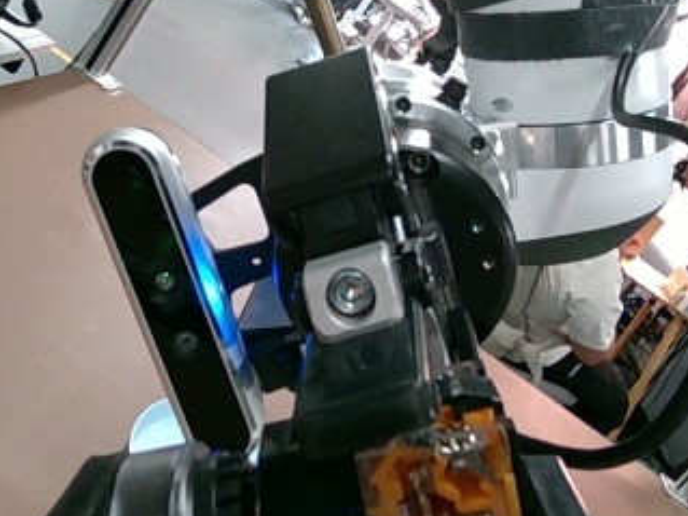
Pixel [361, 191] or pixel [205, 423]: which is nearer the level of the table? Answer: Pixel [205, 423].
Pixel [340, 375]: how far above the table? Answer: 40.3 cm.
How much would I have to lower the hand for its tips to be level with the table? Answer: 37.5 cm.
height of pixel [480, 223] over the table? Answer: 41.2 cm.
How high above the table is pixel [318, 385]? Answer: 39.9 cm.
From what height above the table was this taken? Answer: 46.9 cm.
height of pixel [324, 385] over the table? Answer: 40.0 cm.
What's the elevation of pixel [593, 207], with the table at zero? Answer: 41.9 cm.
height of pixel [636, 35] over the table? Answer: 49.2 cm.
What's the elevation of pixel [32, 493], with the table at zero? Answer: 0.0 cm.
